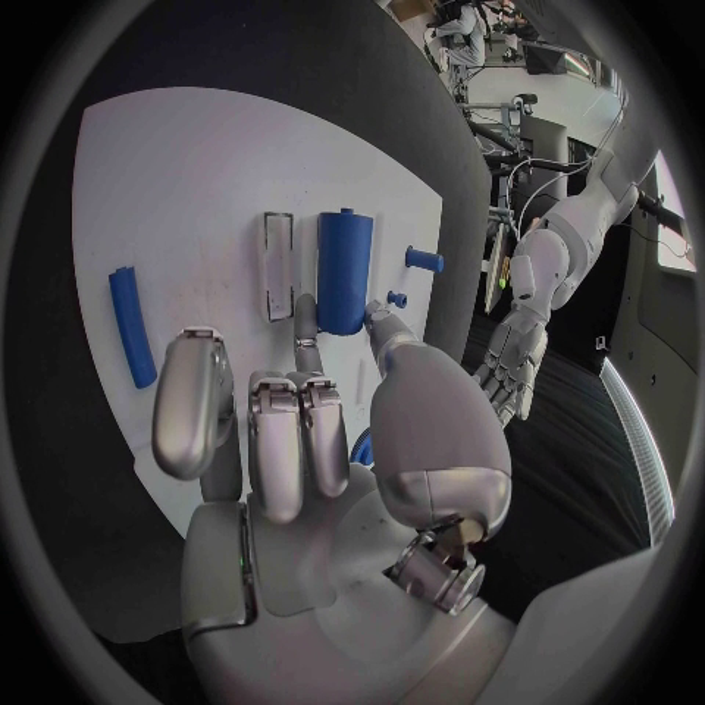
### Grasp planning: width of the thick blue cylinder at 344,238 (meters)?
Around 0.031 m, I'd say.

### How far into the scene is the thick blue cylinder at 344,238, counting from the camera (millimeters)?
Close to 106 mm.

